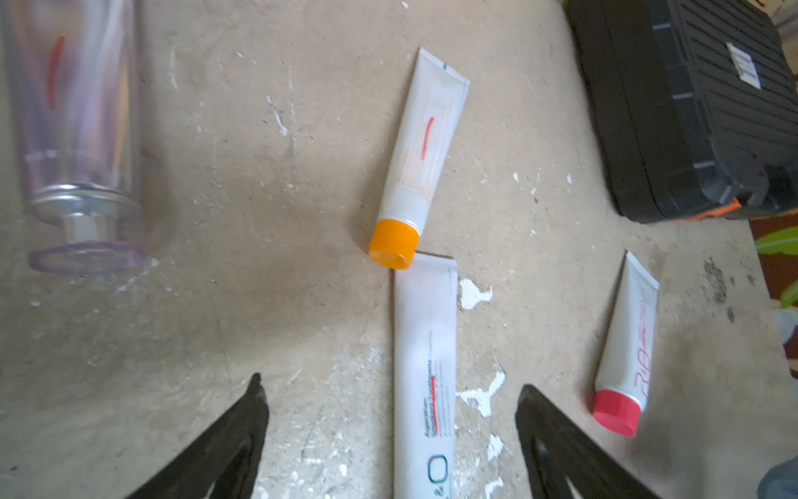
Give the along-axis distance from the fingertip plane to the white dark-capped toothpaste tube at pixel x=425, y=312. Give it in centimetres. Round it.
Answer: The remaining forward travel before the fingers are even with the white dark-capped toothpaste tube at pixel x=425, y=312 is 8 centimeters.
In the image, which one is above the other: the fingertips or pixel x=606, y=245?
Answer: Pixel x=606, y=245 appears above the fingertips in the image.
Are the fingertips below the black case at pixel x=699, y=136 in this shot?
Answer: Yes.
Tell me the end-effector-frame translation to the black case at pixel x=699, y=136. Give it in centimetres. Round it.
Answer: The fingertips will meet the black case at pixel x=699, y=136 after a gripper-frame move of 26 centimeters to the right, 6 centimeters up and 19 centimeters forward.
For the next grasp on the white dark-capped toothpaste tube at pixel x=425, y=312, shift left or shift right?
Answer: To center on the white dark-capped toothpaste tube at pixel x=425, y=312, the arm must translate right.
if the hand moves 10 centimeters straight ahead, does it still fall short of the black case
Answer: yes
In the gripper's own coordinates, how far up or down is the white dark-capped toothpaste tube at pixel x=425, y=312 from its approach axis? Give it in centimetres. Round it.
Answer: The TCP, moving up or down in the gripper's own frame to center on the white dark-capped toothpaste tube at pixel x=425, y=312, needs to go 3 centimeters down.
